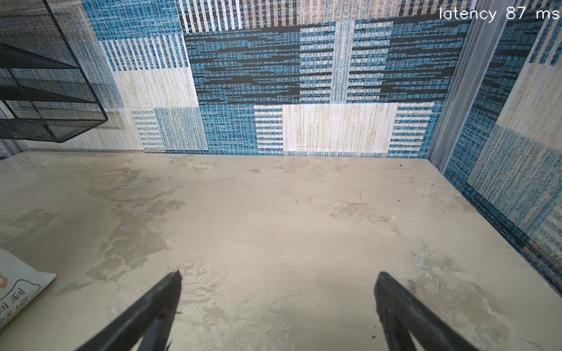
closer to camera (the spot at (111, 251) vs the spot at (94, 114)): the spot at (111, 251)
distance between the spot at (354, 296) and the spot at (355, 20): 429mm
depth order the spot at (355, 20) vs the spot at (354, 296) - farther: the spot at (355, 20)
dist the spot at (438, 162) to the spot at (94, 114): 836mm
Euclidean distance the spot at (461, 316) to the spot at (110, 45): 747mm
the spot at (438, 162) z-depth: 442mm
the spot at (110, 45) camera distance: 458mm
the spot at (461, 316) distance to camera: 189mm
